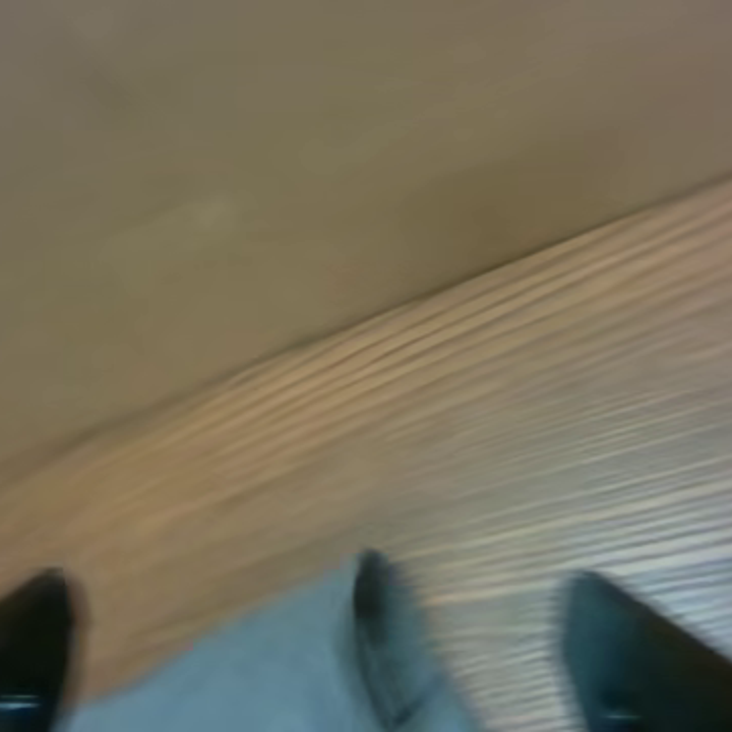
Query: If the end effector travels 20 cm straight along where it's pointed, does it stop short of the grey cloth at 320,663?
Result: Nope.
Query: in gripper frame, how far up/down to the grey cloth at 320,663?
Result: 16.5 cm down.
